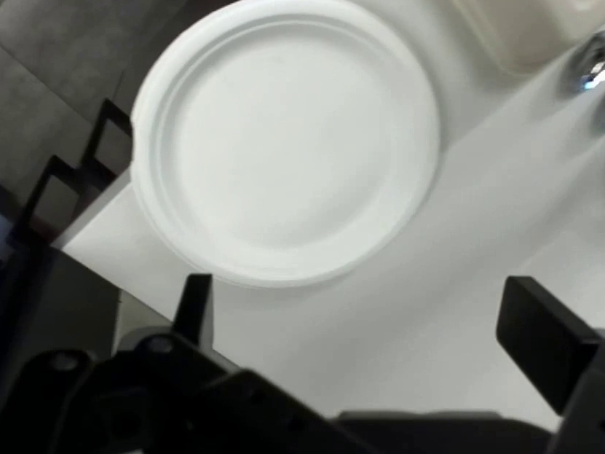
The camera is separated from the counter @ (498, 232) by 462 millimetres.
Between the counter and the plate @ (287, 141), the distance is 212 millimetres.
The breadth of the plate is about 211 millimetres.
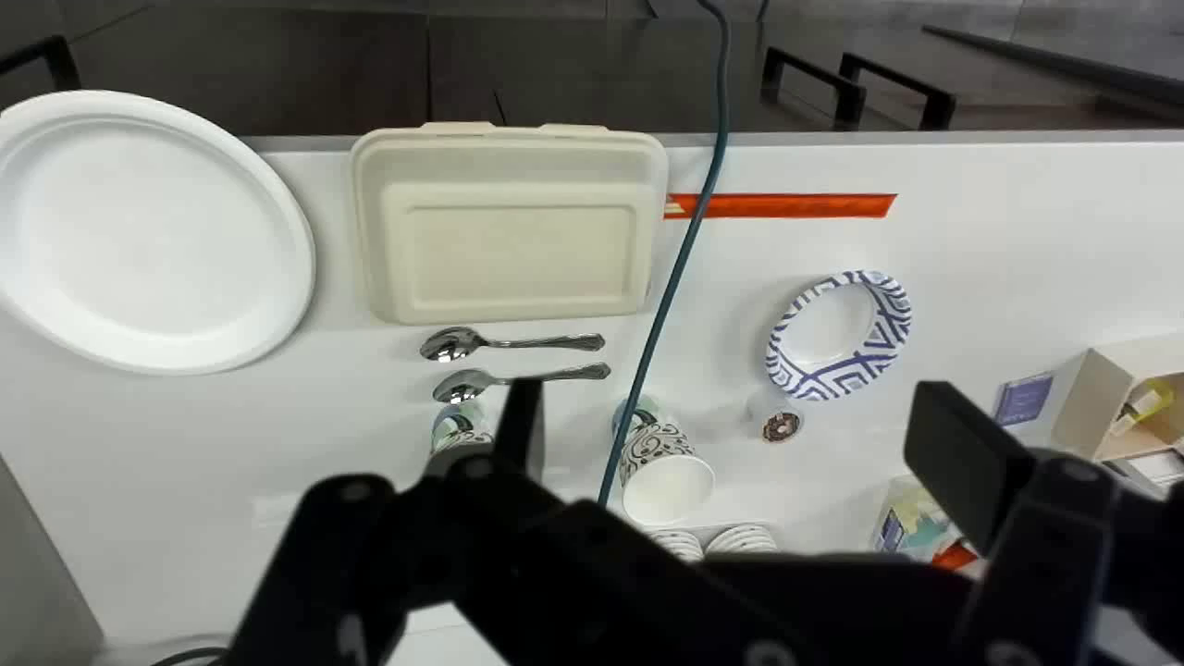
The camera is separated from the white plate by 497 millimetres.
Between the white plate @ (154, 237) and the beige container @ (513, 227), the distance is 267 millimetres.
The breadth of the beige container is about 142 millimetres.
